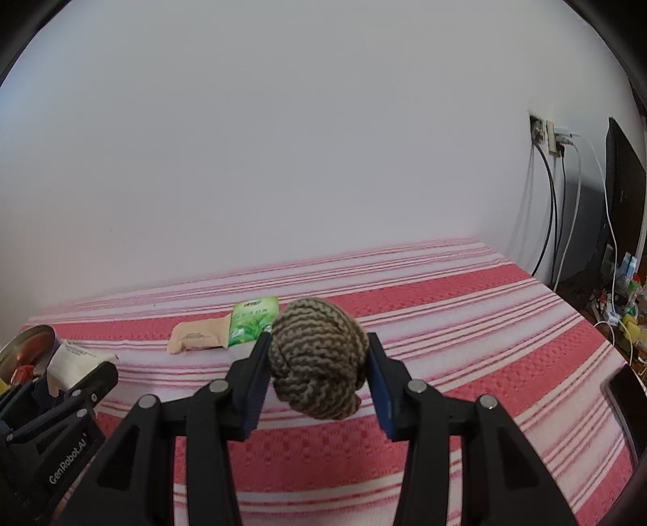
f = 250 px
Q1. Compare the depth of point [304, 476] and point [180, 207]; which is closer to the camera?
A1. point [304, 476]

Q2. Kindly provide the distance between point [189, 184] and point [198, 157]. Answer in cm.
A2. 4.6 cm

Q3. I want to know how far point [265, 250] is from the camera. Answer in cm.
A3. 41.2 cm

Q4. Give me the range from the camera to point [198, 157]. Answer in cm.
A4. 31.8 cm

